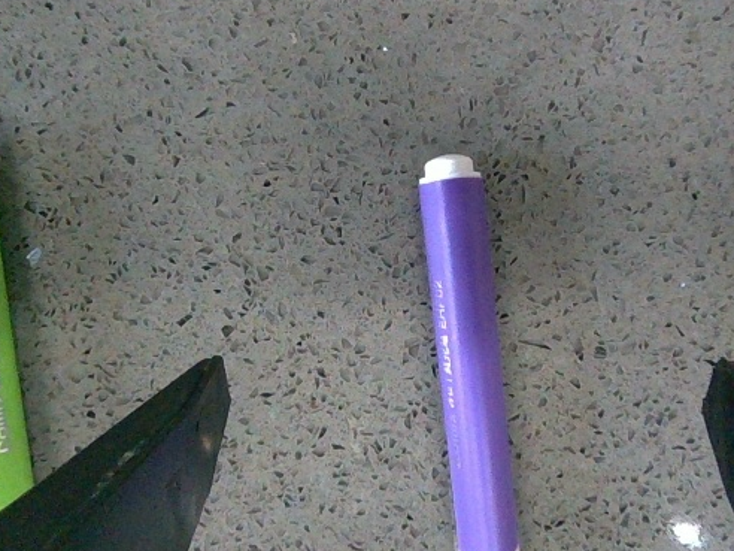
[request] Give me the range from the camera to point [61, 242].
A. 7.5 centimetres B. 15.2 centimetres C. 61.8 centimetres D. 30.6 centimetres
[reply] B.
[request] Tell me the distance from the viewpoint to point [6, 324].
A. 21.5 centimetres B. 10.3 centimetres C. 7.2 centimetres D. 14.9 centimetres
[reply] D.
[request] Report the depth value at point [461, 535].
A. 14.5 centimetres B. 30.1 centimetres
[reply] A.
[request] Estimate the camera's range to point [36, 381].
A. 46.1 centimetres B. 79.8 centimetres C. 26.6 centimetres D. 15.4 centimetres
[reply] D.
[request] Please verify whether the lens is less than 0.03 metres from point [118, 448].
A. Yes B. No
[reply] B.
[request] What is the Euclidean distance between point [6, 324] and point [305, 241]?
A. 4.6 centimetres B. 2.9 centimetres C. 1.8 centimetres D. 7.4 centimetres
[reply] D.
